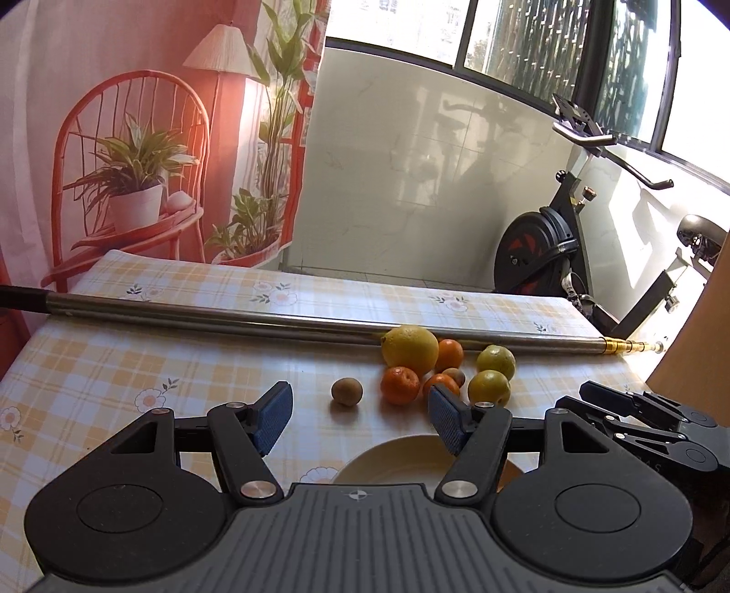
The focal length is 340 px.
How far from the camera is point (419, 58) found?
1.15 metres

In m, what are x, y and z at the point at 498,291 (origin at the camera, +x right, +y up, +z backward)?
(0.628, 0.078, -1.437)

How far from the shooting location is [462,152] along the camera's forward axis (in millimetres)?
1331

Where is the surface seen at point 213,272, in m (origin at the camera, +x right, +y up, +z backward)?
(-0.214, 0.054, -0.472)

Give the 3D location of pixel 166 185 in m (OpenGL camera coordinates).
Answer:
(-0.415, 0.267, -0.620)

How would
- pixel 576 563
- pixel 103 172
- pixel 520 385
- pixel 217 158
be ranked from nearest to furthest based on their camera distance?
pixel 576 563, pixel 520 385, pixel 103 172, pixel 217 158

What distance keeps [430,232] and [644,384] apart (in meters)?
1.22

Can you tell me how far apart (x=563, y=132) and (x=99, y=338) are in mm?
1209

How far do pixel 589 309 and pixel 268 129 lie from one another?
1.07 metres

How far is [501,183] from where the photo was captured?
1.42 metres

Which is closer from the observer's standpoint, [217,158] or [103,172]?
[103,172]

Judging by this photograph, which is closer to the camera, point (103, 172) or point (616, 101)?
point (103, 172)

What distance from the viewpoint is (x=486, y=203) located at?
1.48m

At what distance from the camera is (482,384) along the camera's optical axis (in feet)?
1.06

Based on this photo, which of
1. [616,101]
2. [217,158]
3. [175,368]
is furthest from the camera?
[616,101]

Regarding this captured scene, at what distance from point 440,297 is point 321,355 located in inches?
9.93

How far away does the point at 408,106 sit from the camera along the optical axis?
1196mm

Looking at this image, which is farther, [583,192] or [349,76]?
[349,76]

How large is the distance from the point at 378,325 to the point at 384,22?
1.42 m

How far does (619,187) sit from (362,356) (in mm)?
1381

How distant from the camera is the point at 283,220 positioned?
1.16 metres

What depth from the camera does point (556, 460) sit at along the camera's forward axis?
0.06 meters

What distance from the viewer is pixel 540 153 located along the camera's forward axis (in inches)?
52.56
